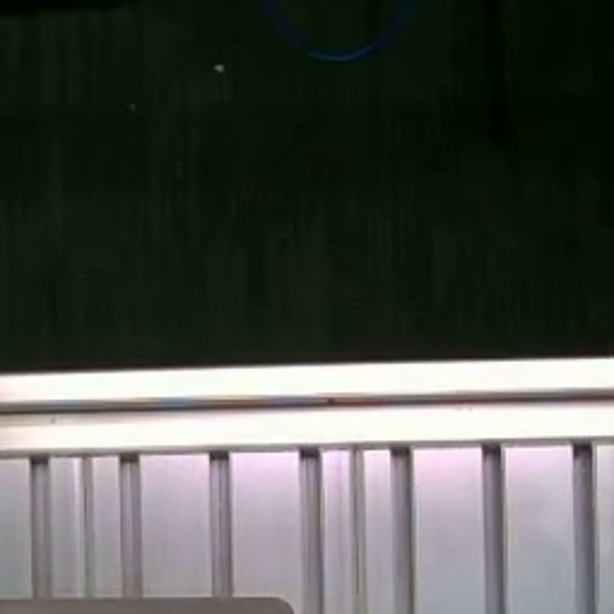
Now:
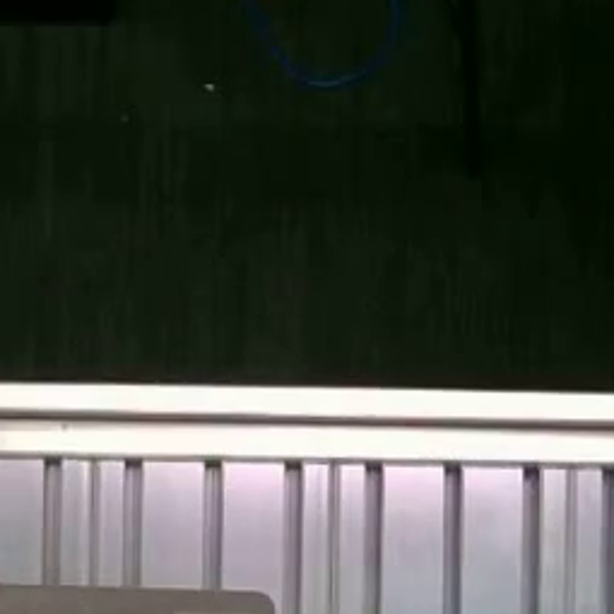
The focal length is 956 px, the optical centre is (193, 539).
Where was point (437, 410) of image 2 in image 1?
[470, 383]
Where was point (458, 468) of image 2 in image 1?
[498, 448]
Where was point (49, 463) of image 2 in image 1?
[35, 462]
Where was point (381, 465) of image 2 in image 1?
[410, 449]
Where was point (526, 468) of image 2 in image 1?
[575, 445]
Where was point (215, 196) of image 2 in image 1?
[229, 181]
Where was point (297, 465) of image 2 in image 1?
[314, 453]
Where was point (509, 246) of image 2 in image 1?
[541, 218]
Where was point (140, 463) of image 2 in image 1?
[137, 458]
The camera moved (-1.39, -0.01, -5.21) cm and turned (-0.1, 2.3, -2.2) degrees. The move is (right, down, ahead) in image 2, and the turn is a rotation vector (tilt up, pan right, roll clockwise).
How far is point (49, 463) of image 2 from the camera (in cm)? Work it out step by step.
Same point in image 1: (35, 462)
Lens distortion: small
Corrected for the turn = (35, 462) rotated by (0.1, -2.3, 2.2) degrees = (-2, 453)
Disparity in x = -2 - 49 = -51 px
Pixels from centre = -2 - 193 = -195 px
Depth = (focal length * move right - pixels from centre * move ahead) / disparity = (956 * (-1.39) - (-195) * (-5.21)) / (-51) = (-1328.84 - 1015.95) / (-51) = -2344.79 / (-51) = 46.0 cm
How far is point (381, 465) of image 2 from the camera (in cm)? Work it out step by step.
Same point in image 1: (410, 449)
Lens distortion: small
Corrected for the turn = (410, 449) rotated by (0.1, -2.3, 2.2) degrees = (373, 456)
Disparity in y = 456 - 465 = -9 px, too small to triangulate
Estimated depth ≈ 47.5 cm
